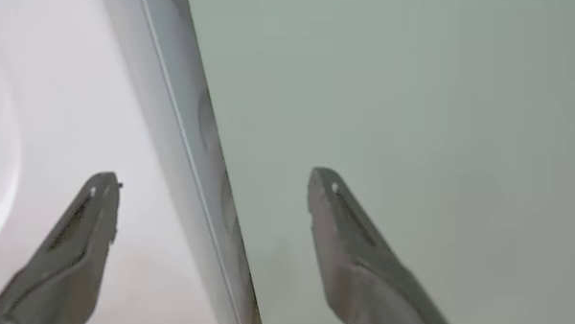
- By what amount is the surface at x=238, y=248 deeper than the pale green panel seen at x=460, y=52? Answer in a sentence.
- The extra depth of the surface at x=238, y=248 over the pale green panel seen at x=460, y=52 is 13.8 cm.
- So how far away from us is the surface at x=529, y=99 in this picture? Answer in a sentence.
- In camera coordinates, the surface at x=529, y=99 has a depth of 25.0 cm.
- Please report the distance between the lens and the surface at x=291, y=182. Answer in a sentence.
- The camera's distance to the surface at x=291, y=182 comes out to 28.9 cm.
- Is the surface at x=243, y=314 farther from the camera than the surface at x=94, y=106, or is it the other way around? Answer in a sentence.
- In this photo, of the surface at x=243, y=314 and the surface at x=94, y=106, the more distant one is the surface at x=243, y=314.
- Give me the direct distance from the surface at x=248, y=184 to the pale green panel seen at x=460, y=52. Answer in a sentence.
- The estimated distance from the pale green panel seen at x=460, y=52 to the surface at x=248, y=184 is 13.7 cm.
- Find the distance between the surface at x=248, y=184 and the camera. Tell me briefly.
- The camera depth at the surface at x=248, y=184 is 29.0 cm.
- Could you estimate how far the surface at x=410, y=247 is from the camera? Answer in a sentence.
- The distance between the lens and the surface at x=410, y=247 is 33.1 cm.
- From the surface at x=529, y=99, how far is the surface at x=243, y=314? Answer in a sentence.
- A string stretched from the surface at x=529, y=99 to the surface at x=243, y=314 would measure 29.9 cm.
